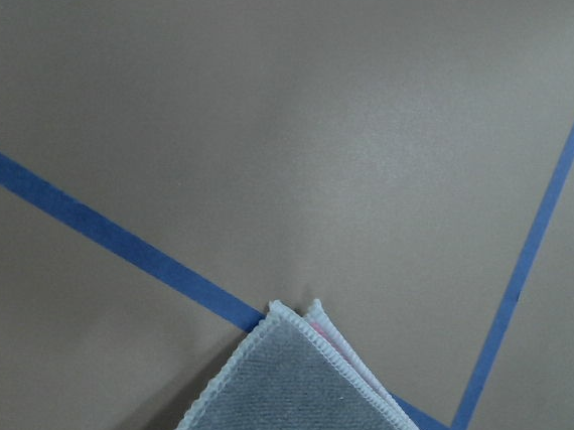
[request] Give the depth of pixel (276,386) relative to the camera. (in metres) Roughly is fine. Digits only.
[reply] 0.20
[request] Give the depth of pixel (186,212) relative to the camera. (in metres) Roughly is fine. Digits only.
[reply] 0.20
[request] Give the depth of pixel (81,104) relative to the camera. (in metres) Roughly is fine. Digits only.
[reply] 0.18
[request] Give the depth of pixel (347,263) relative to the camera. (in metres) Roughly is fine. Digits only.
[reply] 0.22
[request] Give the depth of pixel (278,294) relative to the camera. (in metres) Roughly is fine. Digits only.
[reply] 0.21
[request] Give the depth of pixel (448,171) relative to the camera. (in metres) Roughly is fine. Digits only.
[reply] 0.25
